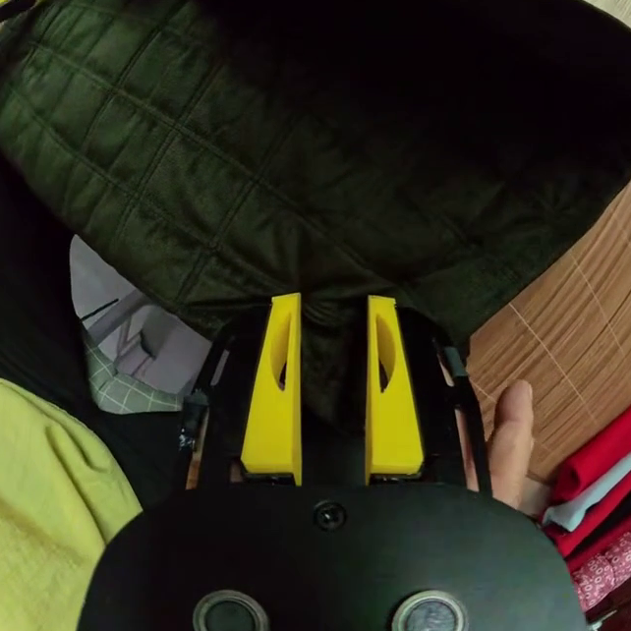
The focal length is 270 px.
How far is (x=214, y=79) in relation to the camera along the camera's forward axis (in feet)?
0.424

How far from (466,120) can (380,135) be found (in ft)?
0.189

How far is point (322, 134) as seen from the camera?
142 mm

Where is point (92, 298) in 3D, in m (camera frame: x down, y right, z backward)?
(-0.069, -1.003, -0.997)

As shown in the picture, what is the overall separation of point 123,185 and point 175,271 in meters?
0.076

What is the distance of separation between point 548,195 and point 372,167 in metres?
0.124

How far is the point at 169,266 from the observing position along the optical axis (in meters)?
0.178

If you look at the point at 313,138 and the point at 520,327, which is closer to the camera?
the point at 313,138

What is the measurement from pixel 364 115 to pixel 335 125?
0.018 m

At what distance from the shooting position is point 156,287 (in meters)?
0.184

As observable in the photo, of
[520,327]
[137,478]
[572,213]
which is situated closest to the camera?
[572,213]

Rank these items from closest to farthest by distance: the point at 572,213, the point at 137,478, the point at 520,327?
the point at 572,213 < the point at 520,327 < the point at 137,478

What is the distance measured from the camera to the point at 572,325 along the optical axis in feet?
0.688

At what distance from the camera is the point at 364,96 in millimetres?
130

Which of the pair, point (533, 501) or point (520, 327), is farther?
point (533, 501)

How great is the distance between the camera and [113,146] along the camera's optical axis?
14.4 cm

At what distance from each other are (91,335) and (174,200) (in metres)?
0.615

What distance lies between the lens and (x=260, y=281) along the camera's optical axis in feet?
0.595

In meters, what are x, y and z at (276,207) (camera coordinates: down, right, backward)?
(-0.067, -0.025, -0.162)

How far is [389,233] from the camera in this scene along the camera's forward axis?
0.160 metres

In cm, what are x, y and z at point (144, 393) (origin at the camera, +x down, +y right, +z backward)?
(16.1, -35.3, -49.2)

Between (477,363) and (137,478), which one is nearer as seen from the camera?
(477,363)

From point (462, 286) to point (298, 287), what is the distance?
11.0cm
